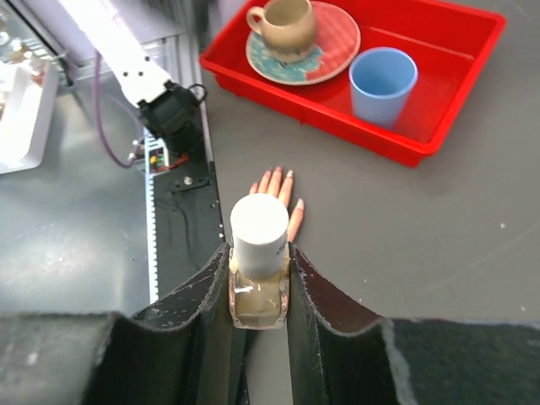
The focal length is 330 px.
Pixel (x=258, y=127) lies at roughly 0.604 m from the camera.
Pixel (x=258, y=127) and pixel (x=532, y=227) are 0.451 m apart.
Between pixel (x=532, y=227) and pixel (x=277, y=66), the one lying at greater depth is pixel (x=277, y=66).
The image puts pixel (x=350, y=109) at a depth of 0.582 m.
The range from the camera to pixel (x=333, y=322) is 0.071 m.
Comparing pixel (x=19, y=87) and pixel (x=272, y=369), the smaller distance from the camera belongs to pixel (x=272, y=369).
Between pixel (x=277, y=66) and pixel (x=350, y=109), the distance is 0.170 m.
